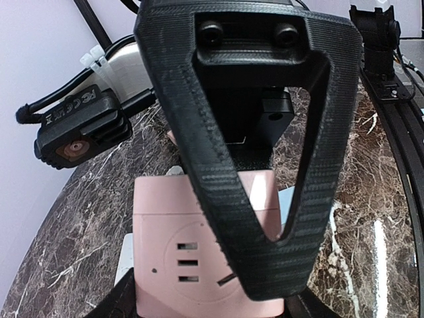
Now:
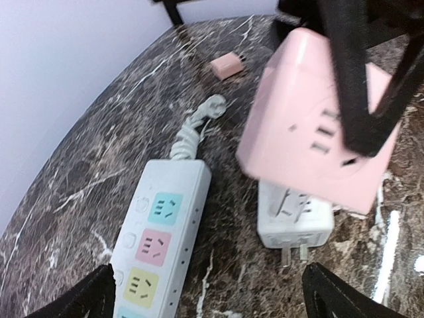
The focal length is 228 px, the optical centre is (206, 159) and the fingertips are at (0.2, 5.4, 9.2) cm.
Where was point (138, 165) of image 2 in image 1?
[118, 238]
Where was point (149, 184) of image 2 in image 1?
[129, 255]
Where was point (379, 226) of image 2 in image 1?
[337, 251]
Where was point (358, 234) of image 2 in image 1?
[317, 263]
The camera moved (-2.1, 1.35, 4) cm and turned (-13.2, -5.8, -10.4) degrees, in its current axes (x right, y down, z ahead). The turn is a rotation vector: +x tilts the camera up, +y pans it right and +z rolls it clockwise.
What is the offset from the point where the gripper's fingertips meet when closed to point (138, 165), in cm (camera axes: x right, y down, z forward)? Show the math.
Match in image 1: (118, 238)
Lens distortion: too large to triangulate
Depth ~ 32.1 cm
Right of the camera ~ -9.8 cm
Down from the camera ~ 0.9 cm
Offset = (right, down, depth) - fingertips = (-9.8, 0.9, 32.1) - (0.2, 5.4, 9.2) = (-10.0, -4.5, 22.9) cm
If I closed now, would that point be between the fingertips? no
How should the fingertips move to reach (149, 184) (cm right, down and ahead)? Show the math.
Match in image 1: (129, 255)
Lens distortion: too large to triangulate
Depth ~ 25.0 cm
Right of the camera ~ -6.4 cm
Down from the camera ~ 2.8 cm
Offset = (right, down, depth) - fingertips = (-6.4, 2.8, 25.0) - (0.2, 5.4, 9.2) = (-6.6, -2.6, 15.8) cm
If I closed now, would that point be between the fingertips? no
